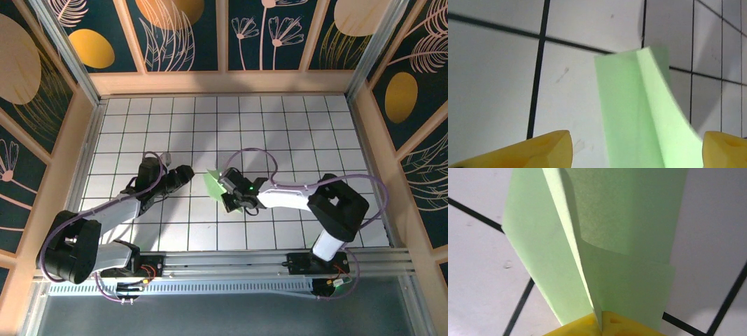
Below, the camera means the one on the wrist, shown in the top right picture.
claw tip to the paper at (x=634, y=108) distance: 118 mm.
